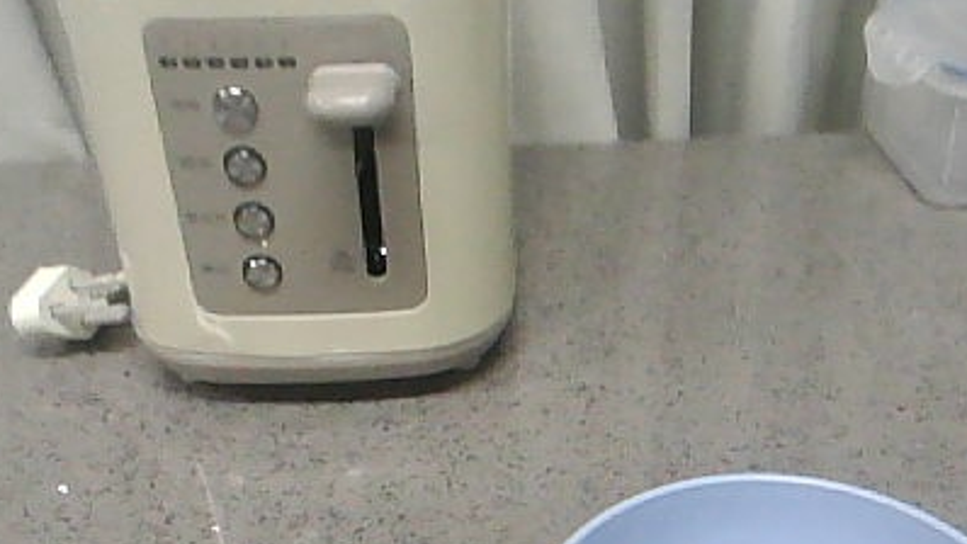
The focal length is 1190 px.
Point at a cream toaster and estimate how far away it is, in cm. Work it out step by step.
Position in the image: (287, 122)
Edge pixels: (88, 132), (509, 132)
Apparent span = 509 - 88 = 421 px
Real span ≈ 14.3 cm
Distance = focal length * real span / apparent span = 1190 * 14.3 / 421 = 40.4 cm
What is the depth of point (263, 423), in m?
0.458
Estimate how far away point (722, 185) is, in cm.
63.2
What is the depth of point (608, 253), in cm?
56.9
